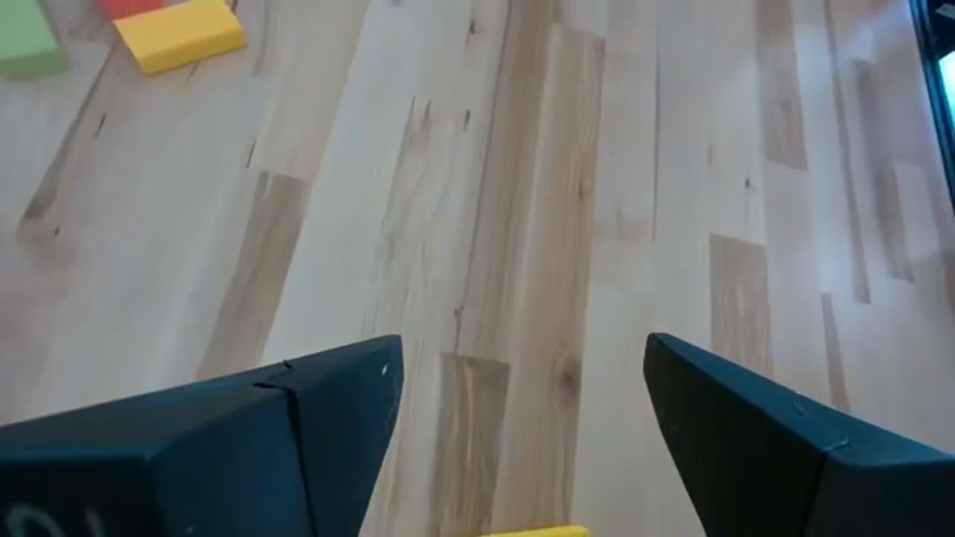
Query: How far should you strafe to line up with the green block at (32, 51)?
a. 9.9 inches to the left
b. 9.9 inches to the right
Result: a
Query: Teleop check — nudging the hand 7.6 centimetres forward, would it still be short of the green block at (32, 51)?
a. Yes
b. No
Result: a
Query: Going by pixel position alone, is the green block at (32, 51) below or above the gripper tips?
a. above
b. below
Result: a
